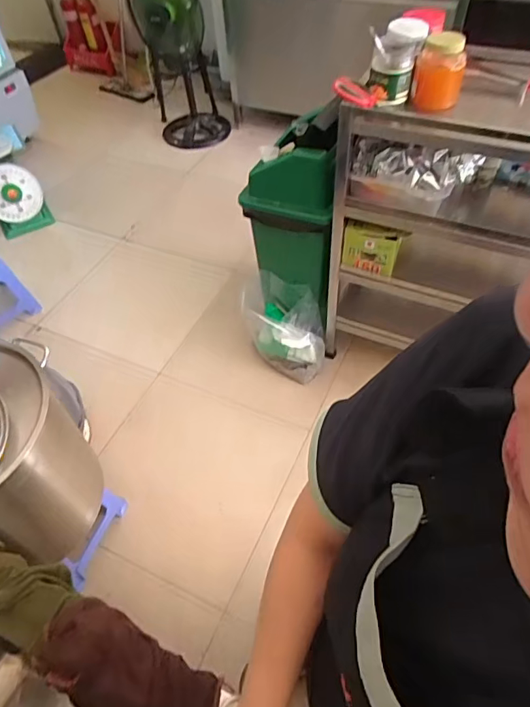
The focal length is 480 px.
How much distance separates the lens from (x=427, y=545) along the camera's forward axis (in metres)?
0.239

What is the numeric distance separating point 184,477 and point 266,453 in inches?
11.11

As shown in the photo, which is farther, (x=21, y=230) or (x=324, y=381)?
(x=21, y=230)

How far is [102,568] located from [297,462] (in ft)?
2.182

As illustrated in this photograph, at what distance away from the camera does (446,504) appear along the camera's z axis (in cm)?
23.6

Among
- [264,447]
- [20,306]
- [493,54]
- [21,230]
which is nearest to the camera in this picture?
[493,54]

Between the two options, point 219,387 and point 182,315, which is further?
point 182,315

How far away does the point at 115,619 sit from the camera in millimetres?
563

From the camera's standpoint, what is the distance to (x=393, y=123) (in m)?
1.053

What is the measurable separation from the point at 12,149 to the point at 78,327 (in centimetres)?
92.9

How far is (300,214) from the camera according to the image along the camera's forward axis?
1380 mm

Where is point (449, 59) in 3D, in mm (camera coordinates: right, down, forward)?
(388, -618, 1019)

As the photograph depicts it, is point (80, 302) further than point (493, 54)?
Yes

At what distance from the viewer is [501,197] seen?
49.97 inches

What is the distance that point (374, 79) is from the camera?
3.553 ft

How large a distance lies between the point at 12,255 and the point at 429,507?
2.237 metres

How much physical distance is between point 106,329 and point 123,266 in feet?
1.085

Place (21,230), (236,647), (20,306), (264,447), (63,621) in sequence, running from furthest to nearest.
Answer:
(21,230) → (20,306) → (264,447) → (236,647) → (63,621)

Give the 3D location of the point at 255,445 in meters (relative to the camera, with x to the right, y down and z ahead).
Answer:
(-0.034, 0.313, 1.648)

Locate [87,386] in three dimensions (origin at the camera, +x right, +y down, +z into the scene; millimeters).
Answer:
(-733, 137, 2000)

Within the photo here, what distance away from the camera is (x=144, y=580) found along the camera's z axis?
1.336 m

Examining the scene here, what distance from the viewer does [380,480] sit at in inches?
11.73
